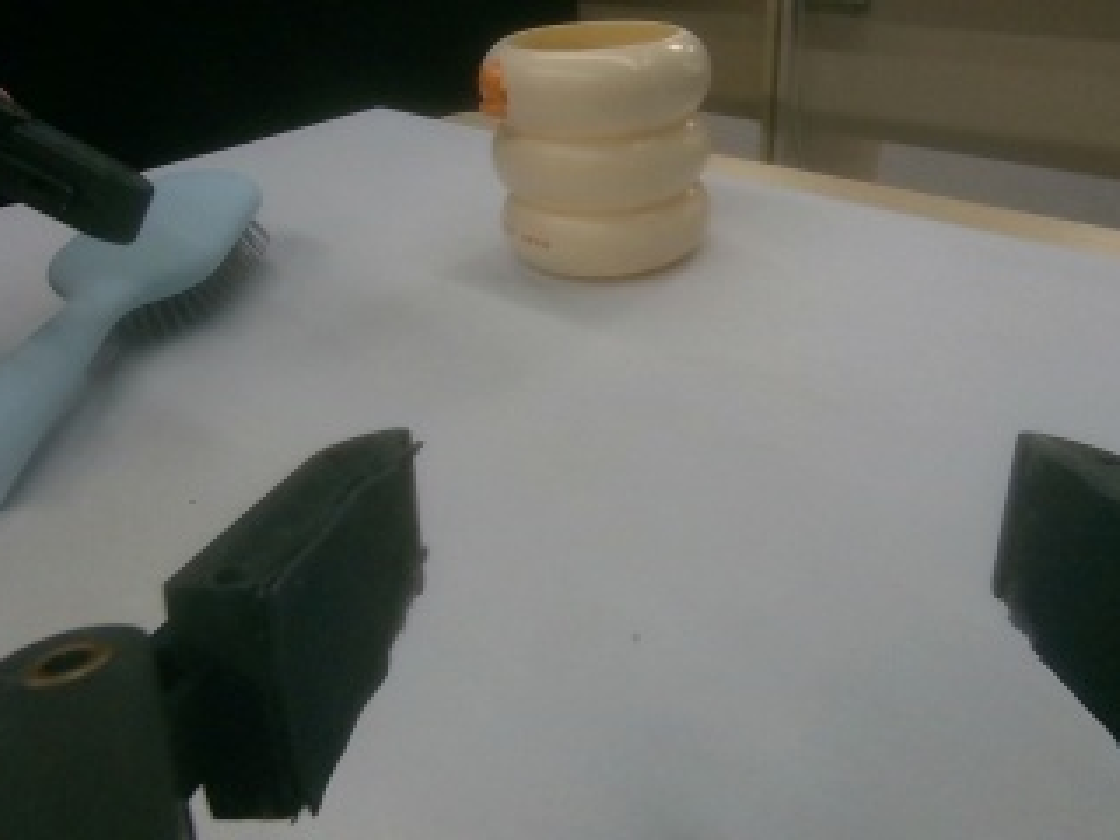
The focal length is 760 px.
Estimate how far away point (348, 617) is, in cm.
7.5
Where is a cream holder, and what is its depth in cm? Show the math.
Pixel: (600, 148)
Edges: (495, 150), (705, 150)
Span in the image = 705 − 495 = 210 px
Actual span ≈ 9.6 cm
Distance from the camera = focal length × actual span / span in the image = 760 × 9.6 / 210 = 34.7 cm
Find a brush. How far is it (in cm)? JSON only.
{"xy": [57, 369], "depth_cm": 27.4}
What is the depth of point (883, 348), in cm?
30.6
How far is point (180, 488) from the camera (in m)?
0.250
